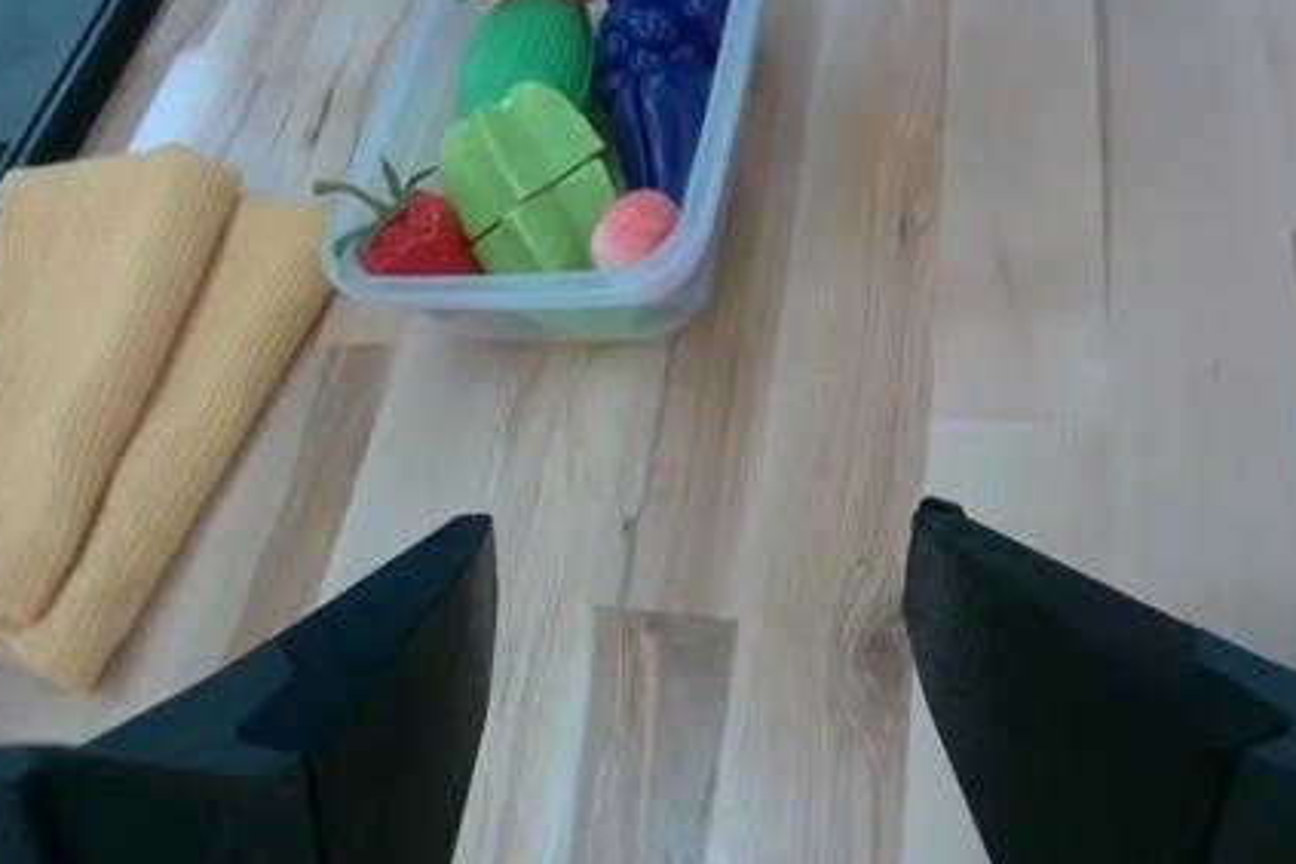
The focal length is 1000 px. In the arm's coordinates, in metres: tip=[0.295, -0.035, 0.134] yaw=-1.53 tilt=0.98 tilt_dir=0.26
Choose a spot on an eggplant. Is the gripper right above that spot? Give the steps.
Eggplant: pixel (663, 93)
Going straight down, the gripper lands at: (842, 813)
Error right in the picture ~ -0.023 m
Error up in the picture ~ 0.197 m
Picture right, in the arm's axes = (cos(yaw), sin(yaw)) = (cos(-1.53), sin(-1.53)) = (0.041, -0.999)
Picture up, in the arm's axes = (-sin(yaw), cos(yaw)) = (0.999, 0.041)
Move = error right * picture right + error up * picture up = -0.023 * (0.041, -0.999) + 0.197 * (0.999, 0.041) = (0.196, 0.031) m
Target = tip + move = (0.295, -0.035) + (0.196, 0.031) = (0.491, -0.004) m
Length of the move = sqrt(0.196**2 + 0.031**2) = 0.198 m
Lined up (within 0.02 m)? 0.198 >= 0.02, so no
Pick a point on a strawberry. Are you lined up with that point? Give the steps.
Strawberry: pixel (418, 246)
Going straight down, the gripper lands at: (842, 813)
Error right in the picture ~ -0.094 m
Error up in the picture ~ 0.146 m
Picture right, in the arm's axes = (cos(yaw), sin(yaw)) = (cos(-1.53), sin(-1.53)) = (0.041, -0.999)
Picture up, in the arm's axes = (-sin(yaw), cos(yaw)) = (0.999, 0.041)
Move = error right * picture right + error up * picture up = -0.094 * (0.041, -0.999) + 0.146 * (0.999, 0.041) = (0.142, 0.100) m
Target = tip + move = (0.295, -0.035) + (0.142, 0.100) = (0.437, 0.065) m
Length of the move = sqrt(0.142**2 + 0.100**2) = 0.174 m
Lined up (within 0.02 m)? 0.174 >= 0.02, so no
